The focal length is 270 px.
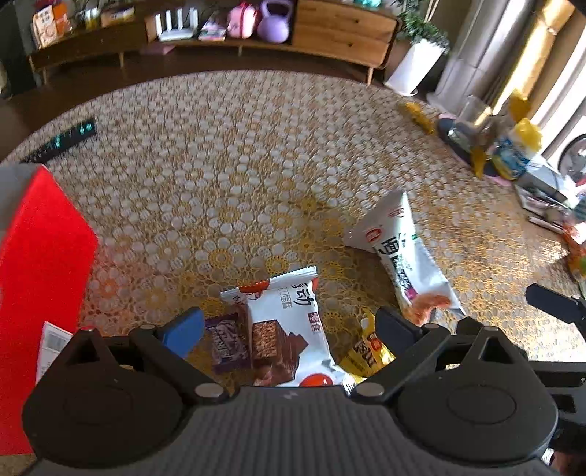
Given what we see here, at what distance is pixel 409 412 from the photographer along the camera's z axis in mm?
46

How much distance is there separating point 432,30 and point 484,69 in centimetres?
35.2

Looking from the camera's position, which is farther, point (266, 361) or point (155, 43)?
point (155, 43)

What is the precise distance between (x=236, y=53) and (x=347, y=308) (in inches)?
68.45

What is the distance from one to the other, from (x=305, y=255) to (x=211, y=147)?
17.0 cm

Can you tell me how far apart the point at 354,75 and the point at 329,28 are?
377mm

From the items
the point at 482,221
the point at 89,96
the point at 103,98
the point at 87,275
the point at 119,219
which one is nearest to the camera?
the point at 87,275

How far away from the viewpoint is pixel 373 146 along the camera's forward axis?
1.092ft

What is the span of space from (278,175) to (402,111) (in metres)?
0.27

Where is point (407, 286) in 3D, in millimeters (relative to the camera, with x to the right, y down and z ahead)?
(95, 34, 208)

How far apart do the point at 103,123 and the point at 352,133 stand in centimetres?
36.2

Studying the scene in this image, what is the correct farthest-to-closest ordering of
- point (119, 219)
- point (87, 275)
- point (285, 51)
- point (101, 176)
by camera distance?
point (285, 51)
point (101, 176)
point (119, 219)
point (87, 275)

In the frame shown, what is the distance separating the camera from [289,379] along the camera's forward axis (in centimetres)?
17.2

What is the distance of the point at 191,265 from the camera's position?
0.23 metres

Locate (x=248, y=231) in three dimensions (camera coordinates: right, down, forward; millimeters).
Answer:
(-38, -11, 249)

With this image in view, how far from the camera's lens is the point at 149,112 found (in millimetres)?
321

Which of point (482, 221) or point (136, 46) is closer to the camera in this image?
point (482, 221)

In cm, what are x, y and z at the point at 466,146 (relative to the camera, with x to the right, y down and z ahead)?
(29.1, -16.1, 36.2)

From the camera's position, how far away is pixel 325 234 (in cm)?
25.7

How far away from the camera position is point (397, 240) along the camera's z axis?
0.21 m

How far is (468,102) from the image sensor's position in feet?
1.04

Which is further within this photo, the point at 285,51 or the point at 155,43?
the point at 285,51

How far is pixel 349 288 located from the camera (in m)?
0.23
